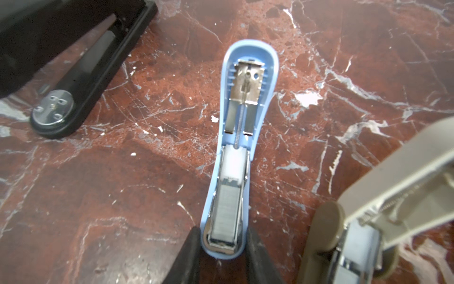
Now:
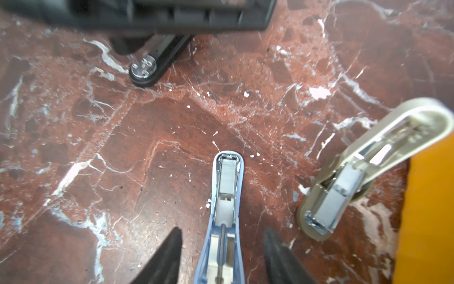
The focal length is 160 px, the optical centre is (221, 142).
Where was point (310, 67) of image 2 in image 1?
[288, 67]
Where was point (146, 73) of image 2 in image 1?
[58, 116]
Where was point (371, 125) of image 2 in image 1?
[381, 129]
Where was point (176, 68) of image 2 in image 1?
[108, 100]
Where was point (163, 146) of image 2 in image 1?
[99, 230]
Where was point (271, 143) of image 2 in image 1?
[262, 184]
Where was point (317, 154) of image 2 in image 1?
[328, 186]
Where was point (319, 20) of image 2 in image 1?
[285, 11]
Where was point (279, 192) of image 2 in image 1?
[292, 262]
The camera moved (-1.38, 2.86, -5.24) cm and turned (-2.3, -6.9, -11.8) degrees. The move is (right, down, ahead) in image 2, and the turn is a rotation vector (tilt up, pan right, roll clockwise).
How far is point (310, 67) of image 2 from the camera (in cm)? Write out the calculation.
In image 1: (288, 67)
Lens distortion: small
Without the rotation = (288, 67) rotated by (2.3, 6.9, 11.8) degrees = (330, 72)
Disparity in x = 330 − 310 = 20 px
Pixels from centre = 330 − 221 = 109 px
Depth = (focal length × move right − pixels from centre × move ahead) / disparity = (160 × (-1.38) − 109 × (-5.24)) / 20 = (-220.8 − (-571.16)) / 20 = 350.36 / 20 = 17.5 cm
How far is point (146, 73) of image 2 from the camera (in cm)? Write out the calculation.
In image 1: (58, 116)
Lens distortion: small
Without the rotation = (58, 116) rotated by (2.3, 6.9, 11.8) degrees = (100, 84)
Disparity in x = 100 − 146 = -46 px
Pixels from centre = 100 − 221 = -121 px
Depth = (focal length × move right − pixels from centre × move ahead) / disparity = (160 × (-1.38) − (-121) × (-5.24)) / (-46) = (-220.8 − 634.04) / (-46) = -854.84 / (-46) = 18.6 cm
